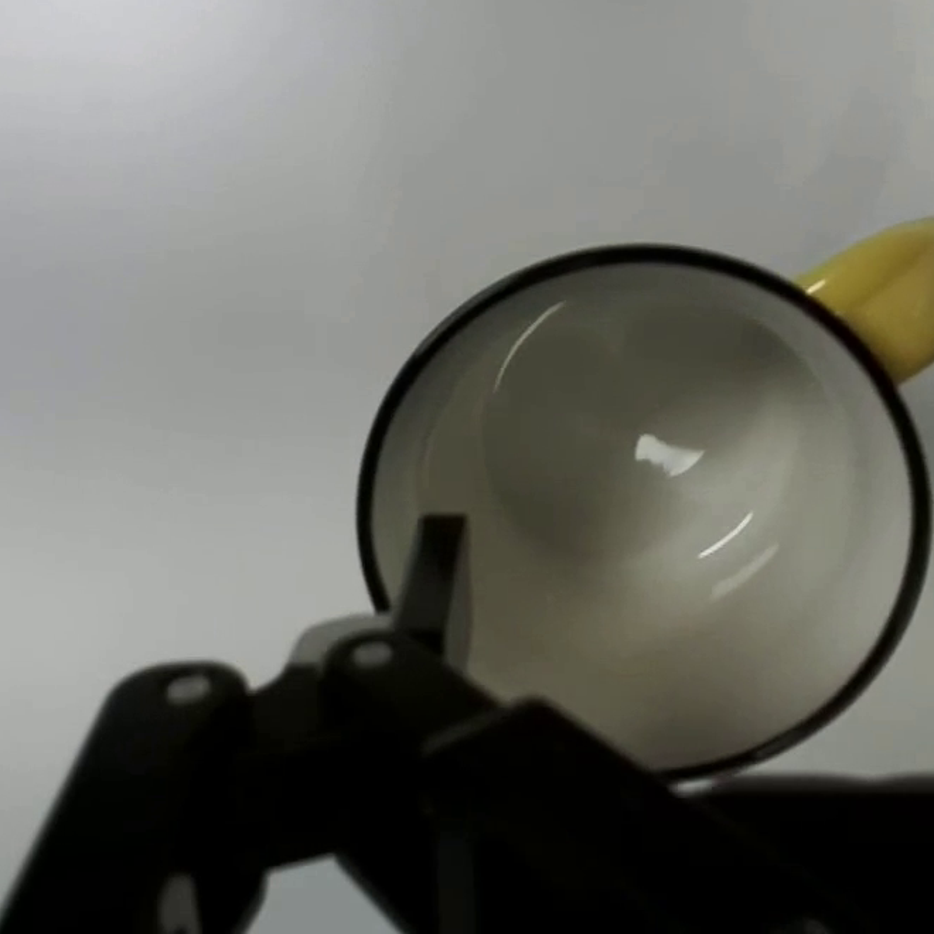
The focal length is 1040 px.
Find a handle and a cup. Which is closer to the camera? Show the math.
Handle: pixel (909, 285), depth ≈ 19.5 cm
Cup: pixel (644, 412), depth ≈ 25.8 cm
Depths: 19.5 < 25.8
Answer: handle
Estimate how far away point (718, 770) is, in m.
0.192
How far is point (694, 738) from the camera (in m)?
0.200
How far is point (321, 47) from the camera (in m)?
0.255
